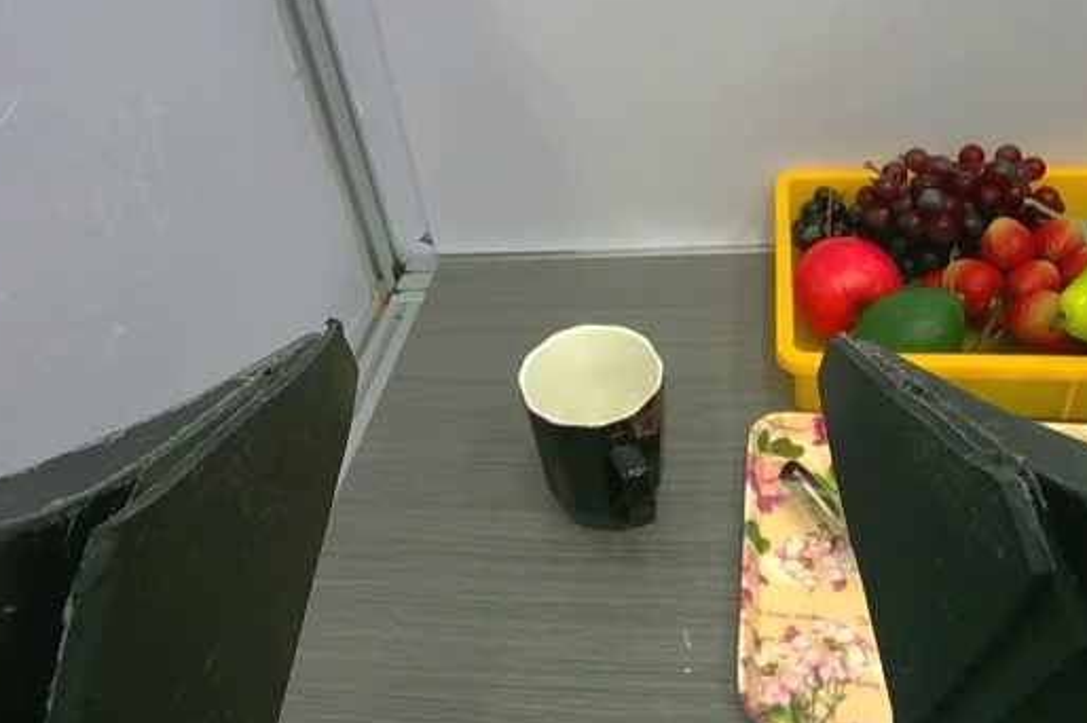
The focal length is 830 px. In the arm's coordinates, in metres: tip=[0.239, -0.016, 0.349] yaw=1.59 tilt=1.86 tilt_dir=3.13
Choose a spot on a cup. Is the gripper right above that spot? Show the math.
Cup: pixel (593, 385)
Spot straight below the gripper: below the image
Offset right in the image ≈ -0.031 m
Offset up in the image ≈ 0.274 m
Image right, in the arm's axes = (cos(yaw), sin(yaw)) = (cos(1.59), sin(1.59)) = (-0.019, 1.000)
Image up, in the arm's axes = (-sin(yaw), cos(yaw)) = (-1.000, -0.019)
Move = offset right · image right + offset up · image up = -0.031 · (-0.019, 1.000) + 0.274 · (-1.000, -0.019) = (-0.273, -0.036) m
Goal = tip + move = (0.239, -0.016) + (-0.273, -0.036) = (-0.034, -0.052) m
Length of the move = √((-0.273)² + (-0.036)²) = 0.275 m
Lined up (within 0.02 m)? 0.275 ≥ 0.02, so no
